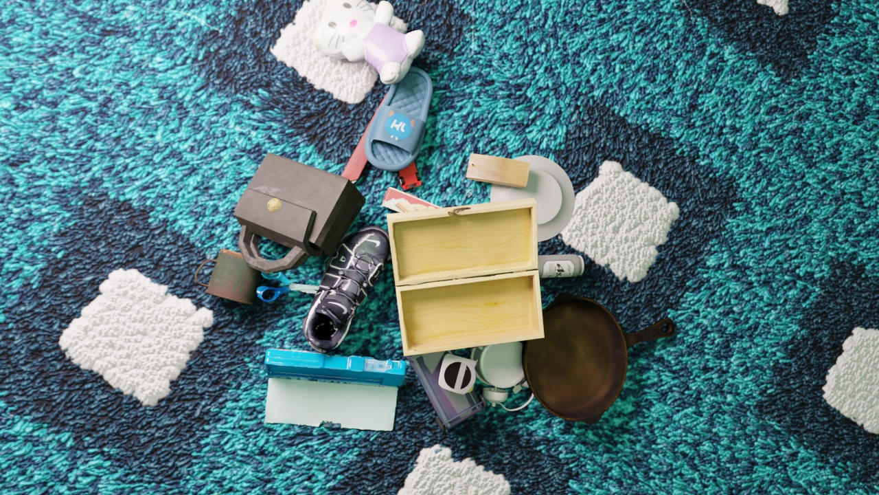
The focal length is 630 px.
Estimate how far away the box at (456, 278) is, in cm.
107.4
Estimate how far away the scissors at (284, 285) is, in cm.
114.7
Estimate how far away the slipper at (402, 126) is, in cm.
116.7
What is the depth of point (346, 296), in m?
1.048
